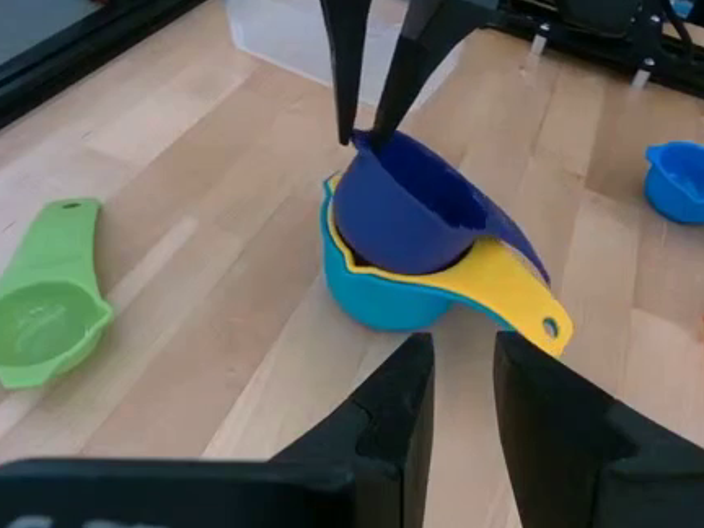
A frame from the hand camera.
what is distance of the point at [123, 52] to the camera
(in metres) 0.445 metres.
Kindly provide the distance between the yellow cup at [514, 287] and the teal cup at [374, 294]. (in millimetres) 70 millimetres.
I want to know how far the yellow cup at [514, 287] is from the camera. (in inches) 10.0 inches.
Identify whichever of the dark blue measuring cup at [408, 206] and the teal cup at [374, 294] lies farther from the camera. The teal cup.
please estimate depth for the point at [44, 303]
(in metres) 0.278 metres.
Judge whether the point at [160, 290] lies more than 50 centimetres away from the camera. No.
